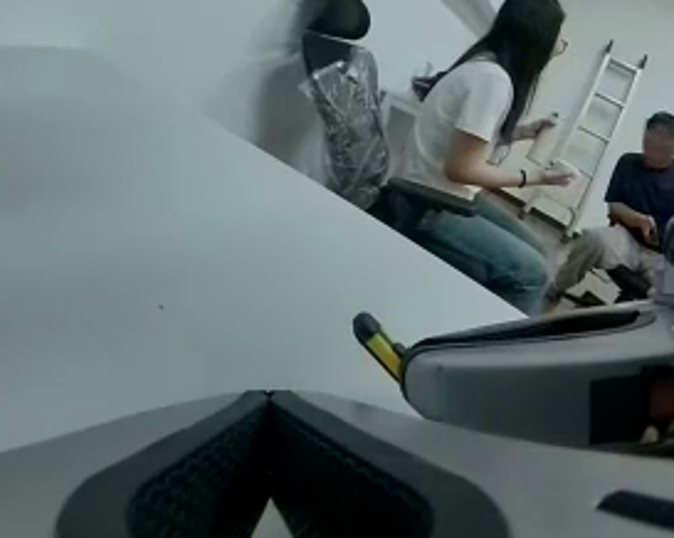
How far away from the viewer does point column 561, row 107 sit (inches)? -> 125
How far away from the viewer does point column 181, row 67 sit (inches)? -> 32
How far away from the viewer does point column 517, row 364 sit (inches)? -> 4
